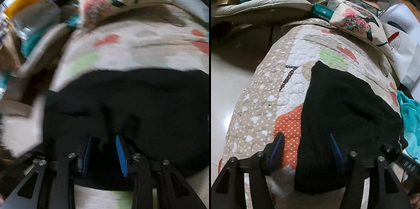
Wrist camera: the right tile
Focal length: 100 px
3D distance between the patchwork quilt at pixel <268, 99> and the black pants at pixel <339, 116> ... 11.1 cm
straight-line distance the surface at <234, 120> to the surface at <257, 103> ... 5.4 cm
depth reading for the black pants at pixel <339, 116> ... 14.7 cm
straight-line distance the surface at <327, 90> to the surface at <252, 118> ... 12.3 cm
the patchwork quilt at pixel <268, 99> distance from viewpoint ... 13.9 cm
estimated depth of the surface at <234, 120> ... 12.3 cm
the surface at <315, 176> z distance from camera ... 9.6 cm
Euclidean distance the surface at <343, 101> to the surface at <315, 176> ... 11.9 cm
